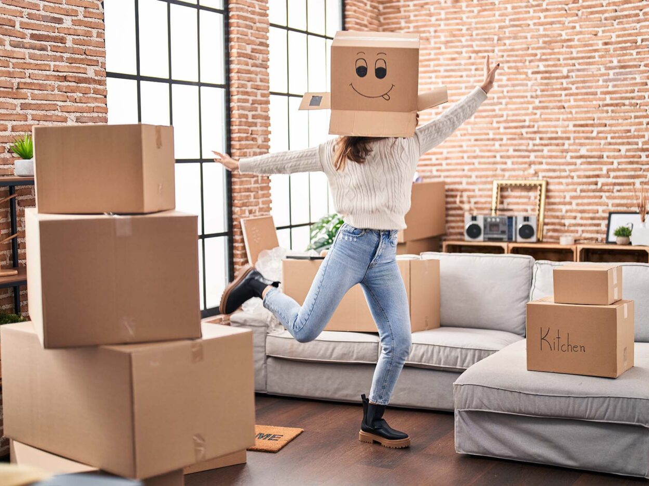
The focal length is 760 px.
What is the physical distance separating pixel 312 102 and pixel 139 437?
5.85 ft

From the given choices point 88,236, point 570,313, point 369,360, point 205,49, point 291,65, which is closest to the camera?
point 88,236

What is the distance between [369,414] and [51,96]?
2317 millimetres

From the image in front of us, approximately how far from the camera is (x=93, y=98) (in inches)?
169

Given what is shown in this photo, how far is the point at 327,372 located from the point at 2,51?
93.0 inches

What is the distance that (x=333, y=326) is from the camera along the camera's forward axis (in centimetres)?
439

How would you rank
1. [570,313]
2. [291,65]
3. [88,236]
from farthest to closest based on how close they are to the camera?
[291,65]
[570,313]
[88,236]

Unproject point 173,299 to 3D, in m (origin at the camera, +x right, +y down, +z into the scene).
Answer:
(-0.42, 0.16, 2.16)

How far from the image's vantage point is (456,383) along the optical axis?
3.41 metres

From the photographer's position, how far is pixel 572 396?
3.17 meters

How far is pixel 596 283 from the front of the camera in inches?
128

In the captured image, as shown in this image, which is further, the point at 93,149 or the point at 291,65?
the point at 291,65

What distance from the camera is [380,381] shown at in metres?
3.40

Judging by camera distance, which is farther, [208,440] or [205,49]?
[205,49]

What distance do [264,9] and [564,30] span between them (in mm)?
2896

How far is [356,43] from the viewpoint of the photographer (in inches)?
118

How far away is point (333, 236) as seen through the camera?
20.4 feet

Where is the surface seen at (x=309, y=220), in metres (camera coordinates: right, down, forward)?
(-0.13, -0.20, 6.82)

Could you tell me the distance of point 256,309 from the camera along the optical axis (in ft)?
15.1

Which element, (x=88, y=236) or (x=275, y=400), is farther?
(x=275, y=400)

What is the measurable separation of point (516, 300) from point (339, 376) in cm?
107

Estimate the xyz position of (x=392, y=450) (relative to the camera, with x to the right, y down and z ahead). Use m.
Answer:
(0.31, 0.95, 3.50)

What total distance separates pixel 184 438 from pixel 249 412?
0.23m
